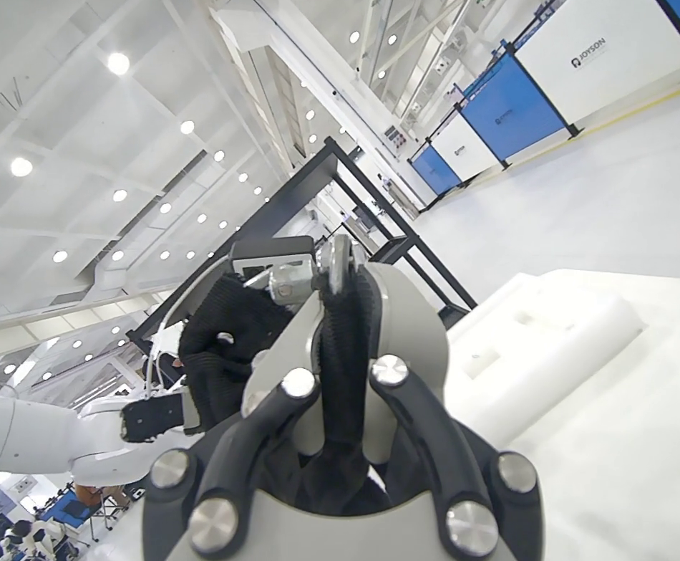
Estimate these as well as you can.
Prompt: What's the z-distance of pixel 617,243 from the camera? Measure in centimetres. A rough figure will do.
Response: I'd estimate 158 centimetres.

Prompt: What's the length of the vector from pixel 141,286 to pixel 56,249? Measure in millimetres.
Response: Approximately 1523 millimetres.

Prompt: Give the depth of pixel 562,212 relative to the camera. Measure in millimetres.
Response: Maybe 2283 millimetres.

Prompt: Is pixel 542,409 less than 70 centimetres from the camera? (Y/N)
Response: Y

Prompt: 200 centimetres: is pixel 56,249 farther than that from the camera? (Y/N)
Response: Y

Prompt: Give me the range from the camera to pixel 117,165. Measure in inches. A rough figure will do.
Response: 191 inches or so.

